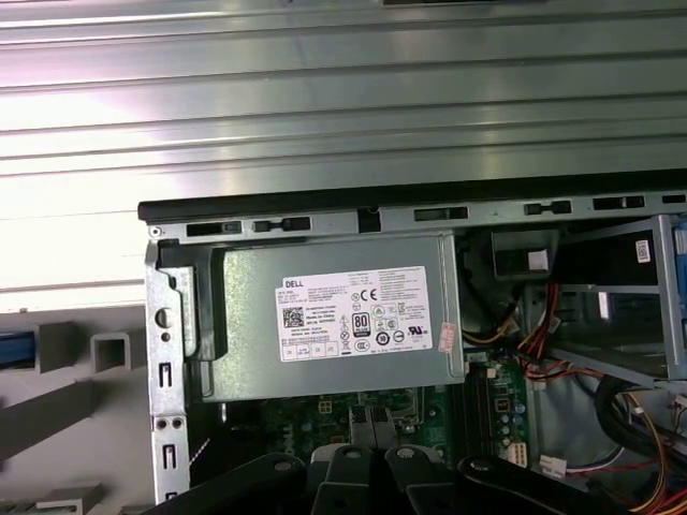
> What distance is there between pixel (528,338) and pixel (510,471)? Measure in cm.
24.4
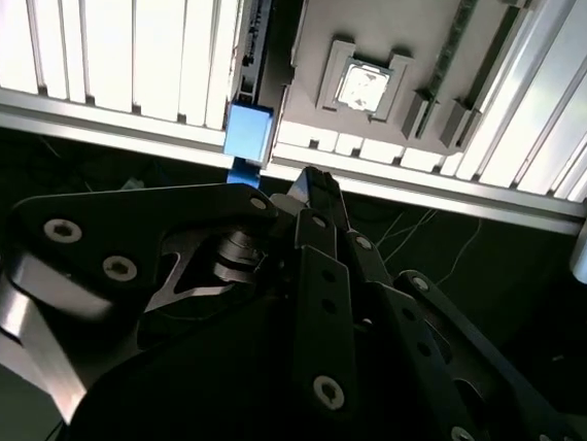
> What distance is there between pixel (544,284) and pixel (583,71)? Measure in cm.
153.9
